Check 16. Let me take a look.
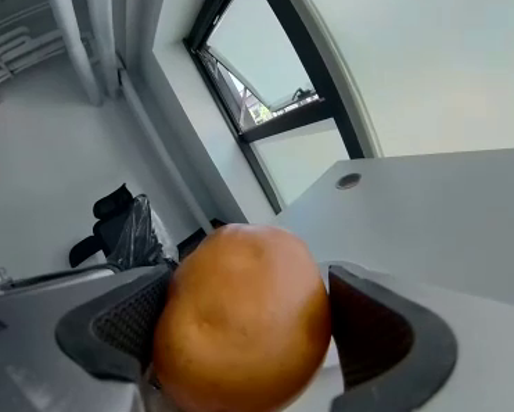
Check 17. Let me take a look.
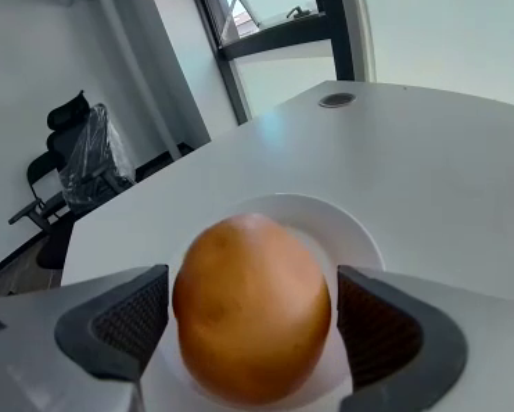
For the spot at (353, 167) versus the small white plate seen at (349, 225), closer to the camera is the small white plate seen at (349, 225).
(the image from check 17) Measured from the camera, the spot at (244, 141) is 1.0 feet away.
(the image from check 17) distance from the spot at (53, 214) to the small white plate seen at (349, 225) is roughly 7.3 feet
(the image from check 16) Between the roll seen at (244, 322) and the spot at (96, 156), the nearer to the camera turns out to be the roll seen at (244, 322).
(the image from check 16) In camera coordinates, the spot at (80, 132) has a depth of 5.7 feet.
